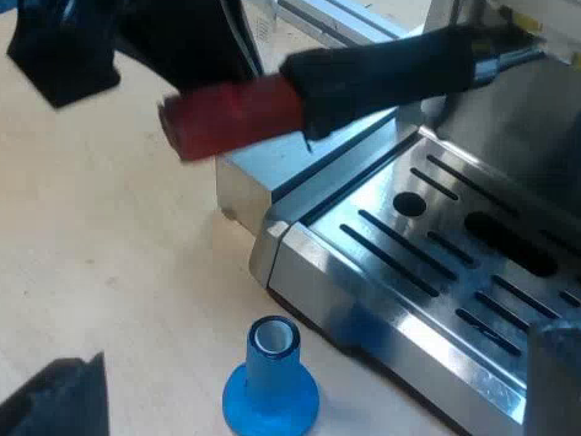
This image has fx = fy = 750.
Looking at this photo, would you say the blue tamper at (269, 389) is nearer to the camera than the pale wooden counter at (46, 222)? Yes
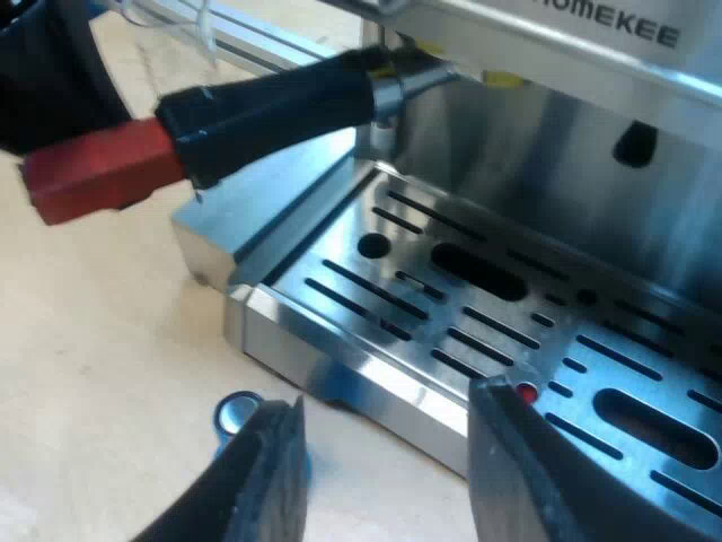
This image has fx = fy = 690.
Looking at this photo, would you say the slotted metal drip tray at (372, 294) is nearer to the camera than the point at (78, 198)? No
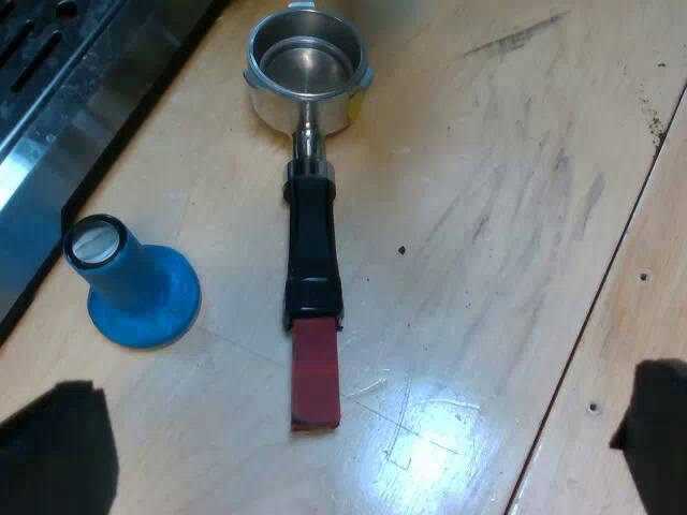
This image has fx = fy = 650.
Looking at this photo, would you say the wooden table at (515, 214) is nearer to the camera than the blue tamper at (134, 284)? No
